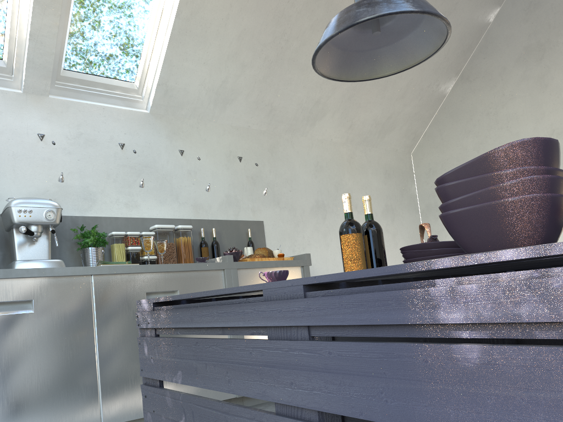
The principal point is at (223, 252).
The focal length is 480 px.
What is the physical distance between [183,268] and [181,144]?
131 centimetres

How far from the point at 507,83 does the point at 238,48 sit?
293 centimetres

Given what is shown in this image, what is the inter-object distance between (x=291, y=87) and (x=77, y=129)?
1992 mm

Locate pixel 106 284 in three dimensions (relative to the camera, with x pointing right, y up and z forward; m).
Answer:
(-0.72, -0.20, 2.97)

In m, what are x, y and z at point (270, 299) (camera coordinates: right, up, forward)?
(0.10, -0.10, 1.01)

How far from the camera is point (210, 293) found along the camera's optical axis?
121 centimetres

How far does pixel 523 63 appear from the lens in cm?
476

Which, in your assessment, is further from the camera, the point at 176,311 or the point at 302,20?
the point at 302,20

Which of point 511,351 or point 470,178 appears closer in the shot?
point 511,351

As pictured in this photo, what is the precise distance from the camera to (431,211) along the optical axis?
5631mm

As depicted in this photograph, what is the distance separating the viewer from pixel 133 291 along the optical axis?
3.06 metres

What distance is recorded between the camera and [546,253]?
1.87ft

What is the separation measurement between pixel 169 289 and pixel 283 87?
230cm

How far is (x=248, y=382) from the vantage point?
3.51 feet

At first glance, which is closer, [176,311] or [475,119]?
[176,311]

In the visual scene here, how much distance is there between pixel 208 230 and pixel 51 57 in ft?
5.70

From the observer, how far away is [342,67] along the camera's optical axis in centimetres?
173

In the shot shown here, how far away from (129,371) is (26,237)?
1.06m

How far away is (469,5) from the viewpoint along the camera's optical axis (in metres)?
4.73

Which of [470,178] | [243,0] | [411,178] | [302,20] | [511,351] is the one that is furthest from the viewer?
[411,178]

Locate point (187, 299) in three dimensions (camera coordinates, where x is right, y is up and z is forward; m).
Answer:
(-0.10, -0.13, 1.33)

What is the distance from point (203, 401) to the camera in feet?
4.04

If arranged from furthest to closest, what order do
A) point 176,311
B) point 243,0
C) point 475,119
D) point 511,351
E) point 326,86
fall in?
point 475,119 → point 326,86 → point 243,0 → point 176,311 → point 511,351
